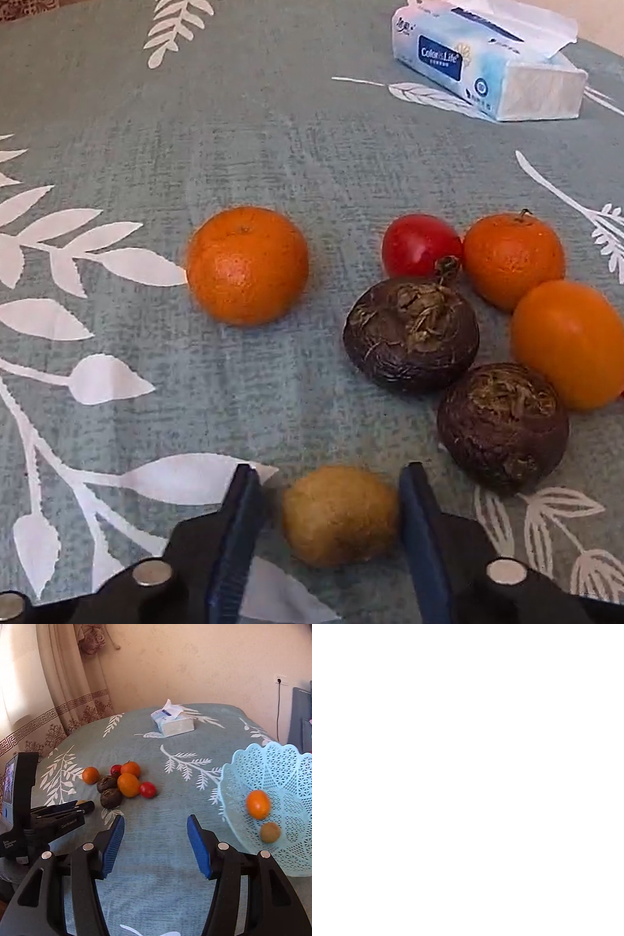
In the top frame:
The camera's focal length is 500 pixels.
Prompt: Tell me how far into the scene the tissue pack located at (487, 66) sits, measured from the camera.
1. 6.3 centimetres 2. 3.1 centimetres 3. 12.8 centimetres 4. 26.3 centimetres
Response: 4. 26.3 centimetres

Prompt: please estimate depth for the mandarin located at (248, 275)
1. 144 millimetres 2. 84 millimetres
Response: 1. 144 millimetres

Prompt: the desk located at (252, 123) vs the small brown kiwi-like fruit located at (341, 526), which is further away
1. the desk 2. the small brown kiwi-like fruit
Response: 1. the desk

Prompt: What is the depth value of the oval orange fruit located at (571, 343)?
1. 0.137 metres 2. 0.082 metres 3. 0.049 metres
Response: 1. 0.137 metres

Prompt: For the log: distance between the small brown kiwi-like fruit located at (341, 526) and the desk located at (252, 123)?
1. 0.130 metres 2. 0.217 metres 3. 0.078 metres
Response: 2. 0.217 metres

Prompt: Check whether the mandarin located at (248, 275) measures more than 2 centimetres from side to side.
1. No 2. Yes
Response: 2. Yes

